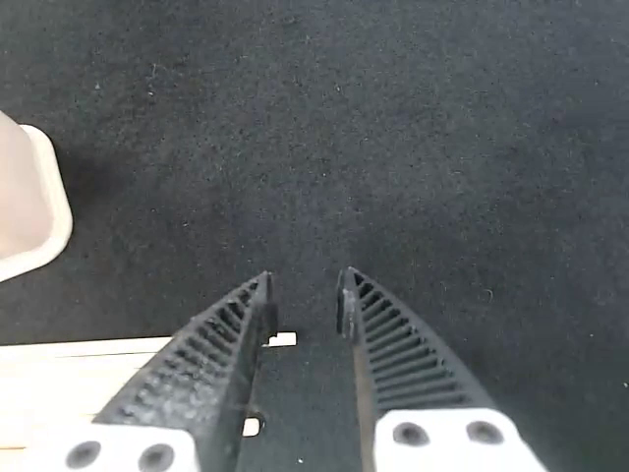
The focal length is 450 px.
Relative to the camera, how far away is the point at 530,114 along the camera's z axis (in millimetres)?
199

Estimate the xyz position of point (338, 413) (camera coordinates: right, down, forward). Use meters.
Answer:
(0.011, 0.071, 0.172)

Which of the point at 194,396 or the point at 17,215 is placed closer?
the point at 194,396

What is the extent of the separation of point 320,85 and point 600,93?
0.125m

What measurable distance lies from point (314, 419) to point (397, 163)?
0.112 m

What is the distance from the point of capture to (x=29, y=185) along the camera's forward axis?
0.600 feet

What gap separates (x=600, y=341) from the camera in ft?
0.566

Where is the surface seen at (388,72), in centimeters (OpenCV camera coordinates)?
(3.7, -7.4, 21.0)

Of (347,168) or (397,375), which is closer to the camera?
(397,375)

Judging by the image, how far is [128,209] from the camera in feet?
0.664

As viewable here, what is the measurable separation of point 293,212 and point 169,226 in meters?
0.056

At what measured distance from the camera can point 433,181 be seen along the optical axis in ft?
0.638

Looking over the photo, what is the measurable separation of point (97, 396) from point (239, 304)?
10.1cm

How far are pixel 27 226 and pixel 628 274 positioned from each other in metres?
0.240

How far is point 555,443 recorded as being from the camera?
0.542ft

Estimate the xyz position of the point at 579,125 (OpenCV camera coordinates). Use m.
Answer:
(0.118, -0.046, 0.196)

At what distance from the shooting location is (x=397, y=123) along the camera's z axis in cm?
20.3

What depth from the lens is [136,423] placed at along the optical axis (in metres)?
0.082

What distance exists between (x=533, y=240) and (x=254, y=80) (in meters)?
0.145

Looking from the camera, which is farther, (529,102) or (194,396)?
(529,102)

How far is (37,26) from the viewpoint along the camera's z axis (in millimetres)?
235
